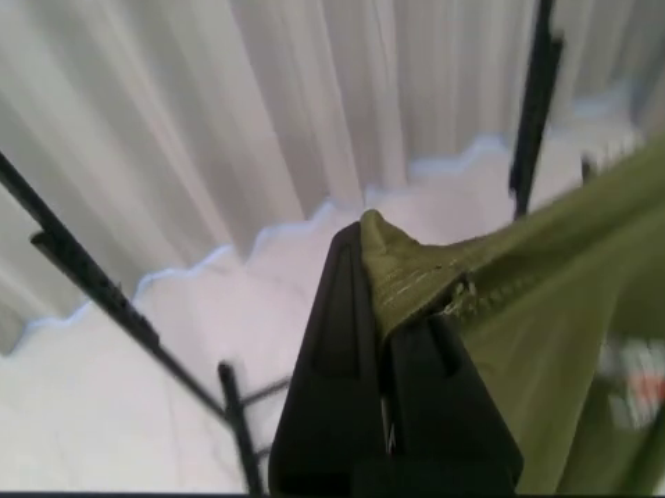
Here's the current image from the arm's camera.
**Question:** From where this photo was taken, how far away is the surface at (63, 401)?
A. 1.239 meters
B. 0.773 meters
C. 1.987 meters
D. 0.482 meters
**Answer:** A

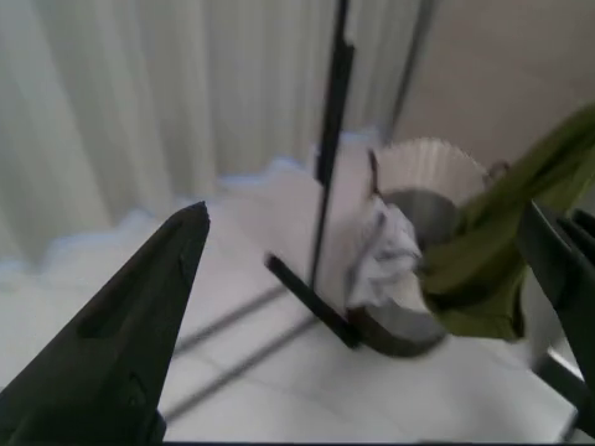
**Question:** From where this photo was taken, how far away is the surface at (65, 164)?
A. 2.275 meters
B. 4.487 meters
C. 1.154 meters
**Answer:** C

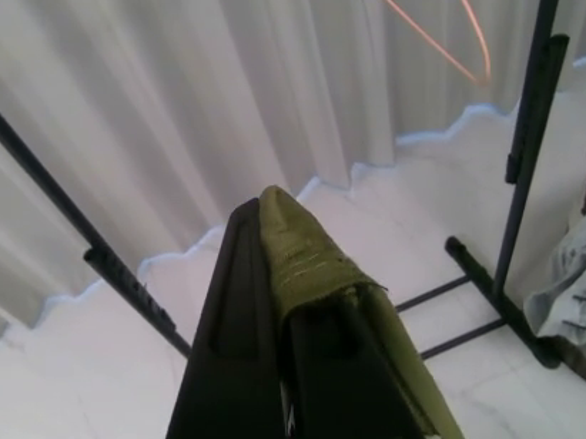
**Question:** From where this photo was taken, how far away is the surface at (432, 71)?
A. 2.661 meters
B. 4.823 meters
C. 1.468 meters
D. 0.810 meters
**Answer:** C

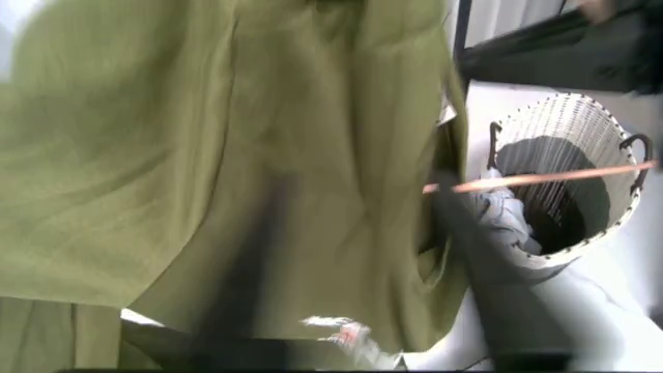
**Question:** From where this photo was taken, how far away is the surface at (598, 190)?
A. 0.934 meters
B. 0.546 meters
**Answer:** A

